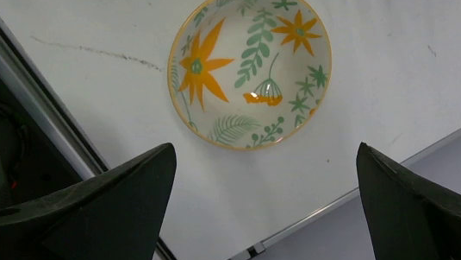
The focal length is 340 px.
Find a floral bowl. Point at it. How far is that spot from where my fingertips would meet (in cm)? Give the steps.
Where the fingertips would meet: at (265, 152), depth ≈ 14.9 cm
Floral bowl: at (249, 62), depth ≈ 28.4 cm
Forward = object depth - fingertip depth = 28.4 - 14.9 = 13.5 cm
Right of the fingertips ≈ -1.8 cm
Down from the fingertips ≈ -5.8 cm
Total distance = √(forward² + right² + down²) = √(13.5² + (-1.8)² + (-5.8)²) = 14.8 cm
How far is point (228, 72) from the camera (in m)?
0.281
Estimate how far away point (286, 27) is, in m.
0.267
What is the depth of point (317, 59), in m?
0.263
